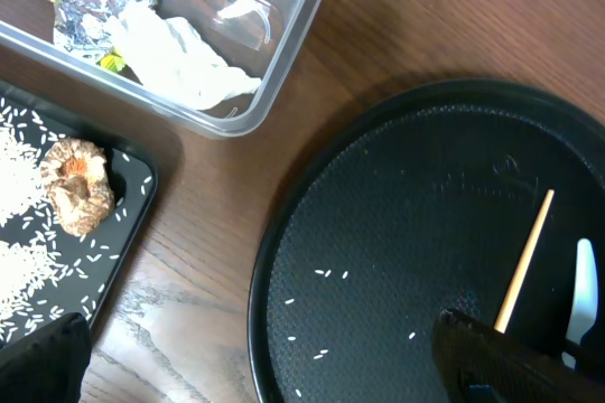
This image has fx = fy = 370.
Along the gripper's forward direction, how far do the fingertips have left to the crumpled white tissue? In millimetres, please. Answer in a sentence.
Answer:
Only counting the approach direction, the crumpled white tissue is forward of the fingertip plane by 189 mm.
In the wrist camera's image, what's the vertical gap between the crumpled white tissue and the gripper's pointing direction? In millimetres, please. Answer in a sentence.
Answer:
The gripper-frame vertical offset from the gripper line to the crumpled white tissue comes out to 53 mm up.
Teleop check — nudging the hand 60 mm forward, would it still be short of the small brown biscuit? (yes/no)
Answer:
Yes
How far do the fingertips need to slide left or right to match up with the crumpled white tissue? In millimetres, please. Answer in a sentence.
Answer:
Compared with the fingertips, the crumpled white tissue sits off to the side by 58 mm left.
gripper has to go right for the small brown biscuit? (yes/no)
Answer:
No
